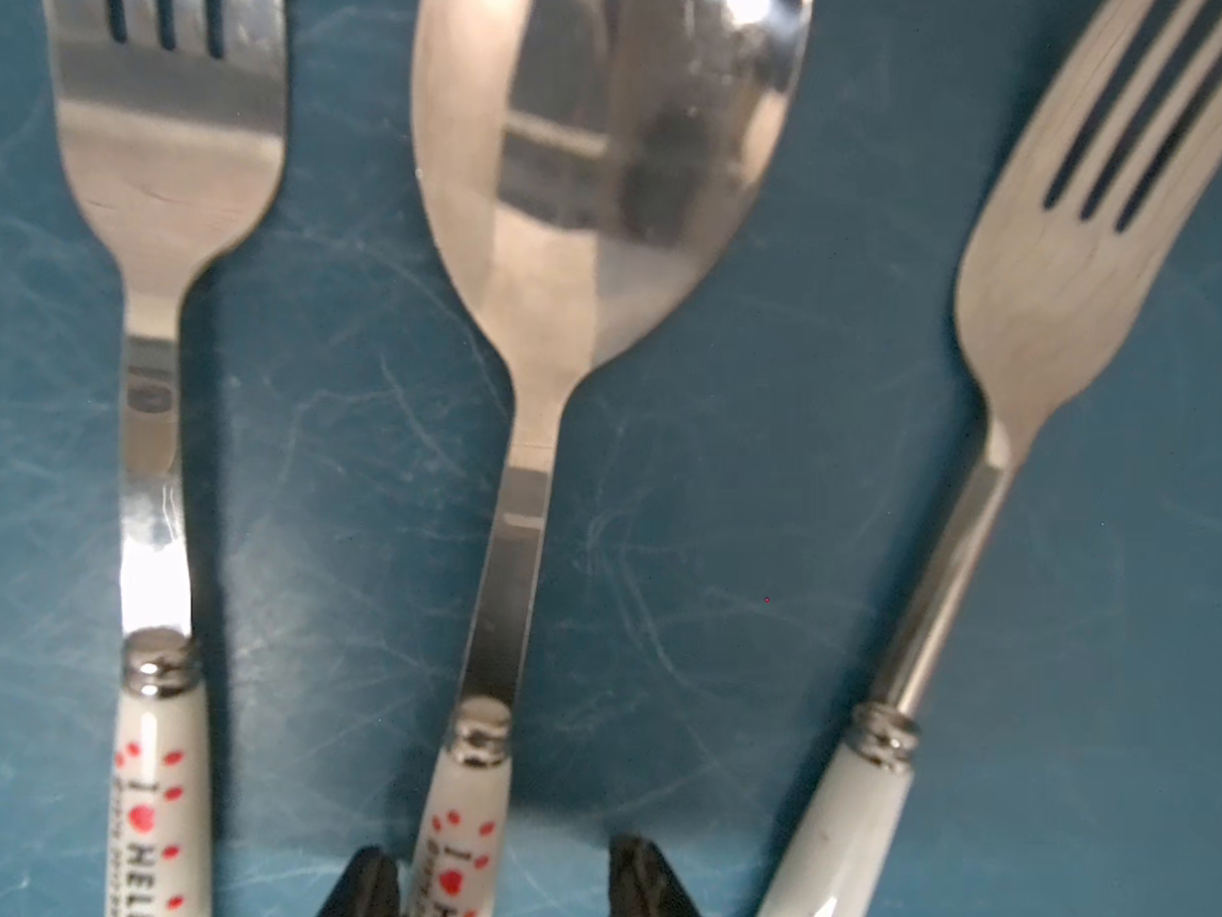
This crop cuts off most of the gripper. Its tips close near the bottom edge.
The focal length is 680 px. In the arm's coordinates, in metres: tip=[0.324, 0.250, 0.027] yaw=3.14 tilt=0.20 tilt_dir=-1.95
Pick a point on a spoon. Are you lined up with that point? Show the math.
Spoon: pixel (607, 26)
Where the gripper would land: (512, 828)
Gap right in the image: about 0.010 m
Gap up in the image: about 0.101 m
Image right, in the arm's axes = (cos(yaw), sin(yaw)) = (cos(3.14), sin(3.14)) = (-1.000, 0.002)
Image up, in the arm's axes = (-sin(yaw), cos(yaw)) = (-0.002, -1.000)
Move = gap right * image right + gap up * image up = 0.010 * (-1.000, 0.002) + 0.101 * (-0.002, -1.000) = (-0.010, -0.101) m
Goal = tip + move = (0.324, 0.250) + (-0.010, -0.101) = (0.314, 0.149) m
Length of the move = sqrt((-0.010)^2 + (-0.101)^2) = 0.101 m
Lined up (within 0.02 m)? 0.101 >= 0.02, so no
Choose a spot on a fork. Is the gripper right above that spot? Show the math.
Fork: pixel (1118, 152)
Where the gripper would land: (512, 828)
Gap right in the image: about 0.073 m
Gap up in the image: about 0.090 m
Image right, in the arm's axes = (cos(yaw), sin(yaw)) = (cos(3.14), sin(3.14)) = (-1.000, 0.002)
Image up, in the arm's axes = (-sin(yaw), cos(yaw)) = (-0.002, -1.000)
Move = gap right * image right + gap up * image up = 0.073 * (-1.000, 0.002) + 0.090 * (-0.002, -1.000) = (-0.073, -0.090) m
Goal = tip + move = (0.324, 0.250) + (-0.073, -0.090) = (0.251, 0.160) m
Length of the move = sqrt((-0.073)^2 + (-0.090)^2) = 0.116 m
Lined up (within 0.02 m)? 0.116 >= 0.02, so no
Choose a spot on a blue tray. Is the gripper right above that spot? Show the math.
Blue tray: pixel (1192, 908)
Where the gripper would land: (512, 828)
Gap right in the image: about 0.120 m
Gap up in the image: about -0.021 m
Image right, in the arm's axes = (cos(yaw), sin(yaw)) = (cos(3.14), sin(3.14)) = (-1.000, 0.002)
Image up, in the arm's axes = (-sin(yaw), cos(yaw)) = (-0.002, -1.000)
Move = gap right * image right + gap up * image up = 0.120 * (-1.000, 0.002) + (-0.021) * (-0.002, -1.000) = (-0.120, 0.021) m
Goal = tip + move = (0.324, 0.250) + (-0.120, 0.021) = (0.204, 0.271) m
Length of the move = sqrt((-0.120)^2 + 0.021^2) = 0.122 m
Lined up (within 0.02 m)? 0.122 >= 0.02, so no
